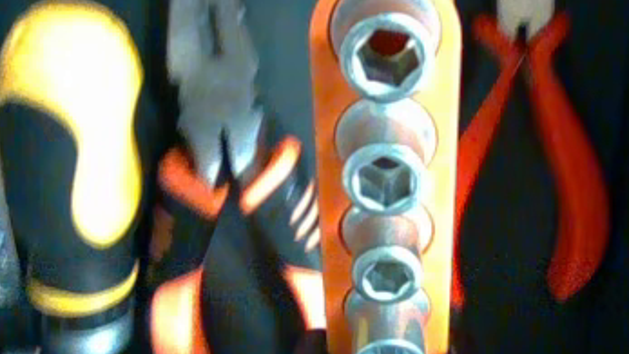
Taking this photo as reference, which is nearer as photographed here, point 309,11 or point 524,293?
point 309,11

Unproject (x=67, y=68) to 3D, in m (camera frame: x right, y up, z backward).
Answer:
(-0.047, 0.021, -0.121)

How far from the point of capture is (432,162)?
0.234ft

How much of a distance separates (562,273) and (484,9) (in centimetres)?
7.3

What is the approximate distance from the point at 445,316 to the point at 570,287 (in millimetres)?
90

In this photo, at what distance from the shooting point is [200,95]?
13.5cm

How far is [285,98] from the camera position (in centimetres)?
13.7

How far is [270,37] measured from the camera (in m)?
0.14

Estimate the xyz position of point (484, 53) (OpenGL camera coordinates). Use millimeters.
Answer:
(40, 29, -132)

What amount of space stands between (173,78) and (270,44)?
0.02 m

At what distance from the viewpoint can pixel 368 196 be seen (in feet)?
0.23

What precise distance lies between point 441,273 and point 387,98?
0.087 ft

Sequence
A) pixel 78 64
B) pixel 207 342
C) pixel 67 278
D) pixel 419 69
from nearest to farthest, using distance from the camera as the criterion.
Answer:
pixel 419 69
pixel 78 64
pixel 67 278
pixel 207 342

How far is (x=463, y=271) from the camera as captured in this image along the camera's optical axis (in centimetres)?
15.8

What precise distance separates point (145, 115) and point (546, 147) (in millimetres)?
95

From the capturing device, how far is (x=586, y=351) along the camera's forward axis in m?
0.16

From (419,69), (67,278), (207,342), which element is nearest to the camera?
(419,69)

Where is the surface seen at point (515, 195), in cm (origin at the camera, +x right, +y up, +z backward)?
(5.2, -0.5, -14.7)

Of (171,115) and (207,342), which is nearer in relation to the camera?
(171,115)

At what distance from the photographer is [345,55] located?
63 mm

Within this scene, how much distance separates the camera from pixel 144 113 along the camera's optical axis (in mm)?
135
